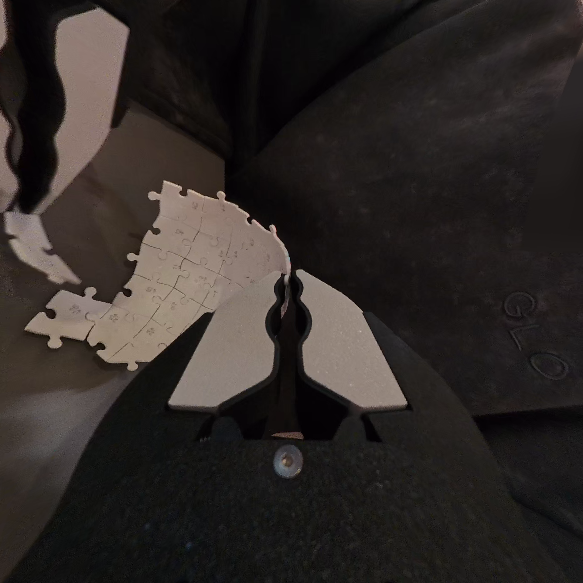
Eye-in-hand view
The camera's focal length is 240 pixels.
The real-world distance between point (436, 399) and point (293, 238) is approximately 245 millimetres.
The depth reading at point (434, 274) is 227 millimetres.
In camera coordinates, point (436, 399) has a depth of 64 millimetres.
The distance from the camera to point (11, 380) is 116 millimetres.
